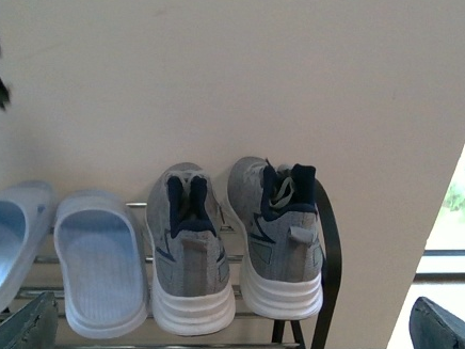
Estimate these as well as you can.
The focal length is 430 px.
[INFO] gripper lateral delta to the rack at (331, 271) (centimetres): right: 12.6
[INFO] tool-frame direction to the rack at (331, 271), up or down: down
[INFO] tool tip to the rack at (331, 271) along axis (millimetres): 272
